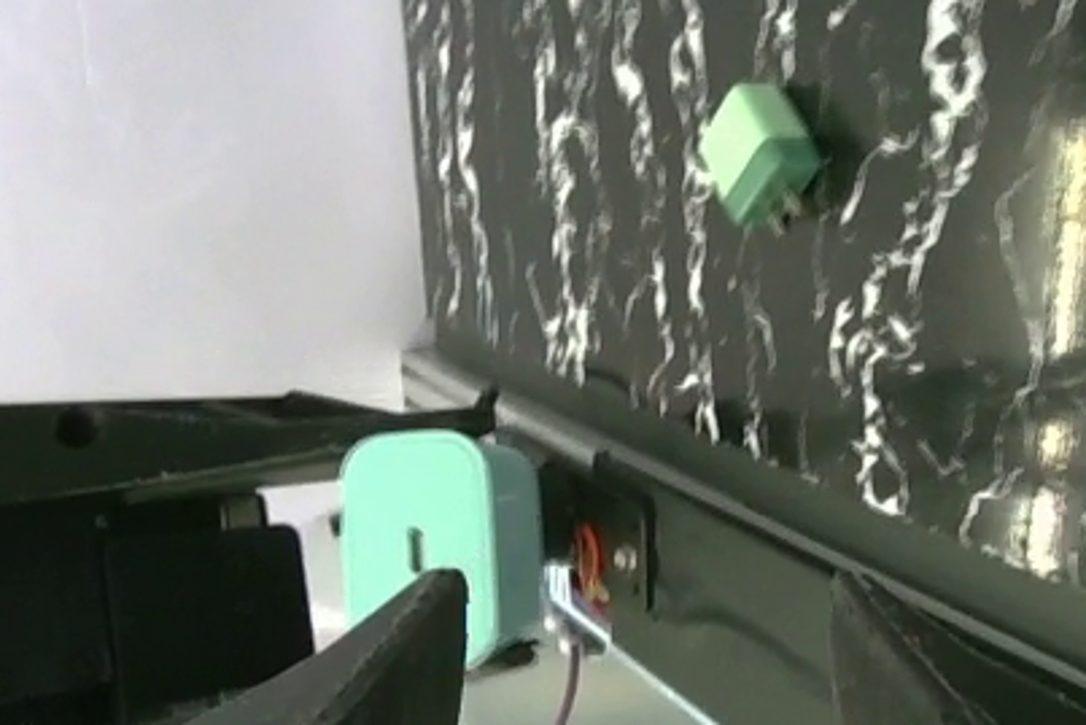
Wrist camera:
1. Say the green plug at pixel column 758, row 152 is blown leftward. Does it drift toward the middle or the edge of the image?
the middle
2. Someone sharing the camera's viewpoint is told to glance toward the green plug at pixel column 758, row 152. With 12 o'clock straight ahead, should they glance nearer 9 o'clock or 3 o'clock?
3 o'clock
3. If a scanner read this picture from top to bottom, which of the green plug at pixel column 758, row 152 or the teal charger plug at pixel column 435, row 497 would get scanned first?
the green plug
